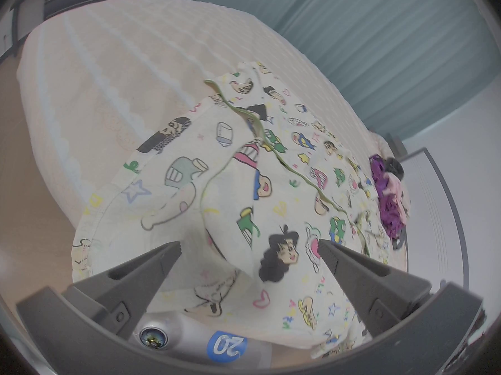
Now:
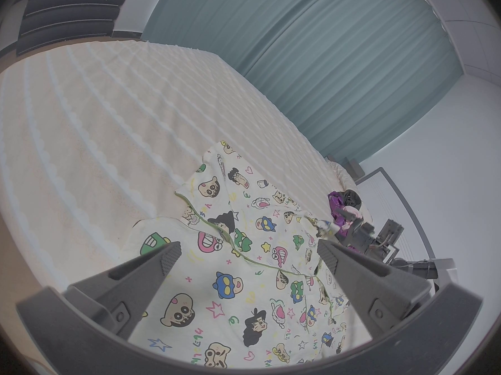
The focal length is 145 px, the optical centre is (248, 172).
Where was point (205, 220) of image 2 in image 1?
[234, 107]
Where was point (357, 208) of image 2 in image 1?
[399, 178]
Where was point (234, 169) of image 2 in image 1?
[270, 87]
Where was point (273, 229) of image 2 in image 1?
[312, 148]
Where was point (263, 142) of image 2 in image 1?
[301, 82]
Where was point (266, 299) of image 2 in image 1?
[301, 220]
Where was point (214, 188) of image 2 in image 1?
[247, 88]
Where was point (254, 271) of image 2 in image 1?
[289, 178]
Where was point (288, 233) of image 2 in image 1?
[328, 163]
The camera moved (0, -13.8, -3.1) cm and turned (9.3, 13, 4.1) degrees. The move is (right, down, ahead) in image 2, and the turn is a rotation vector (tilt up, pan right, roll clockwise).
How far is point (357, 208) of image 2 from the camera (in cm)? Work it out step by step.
In image 1: (399, 178)
Lens distortion: too large to triangulate
Depth by eye ≈ 73.3 cm
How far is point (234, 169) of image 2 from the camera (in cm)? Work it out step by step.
In image 1: (270, 87)
Lens distortion: too large to triangulate
Depth by eye ≈ 36.2 cm
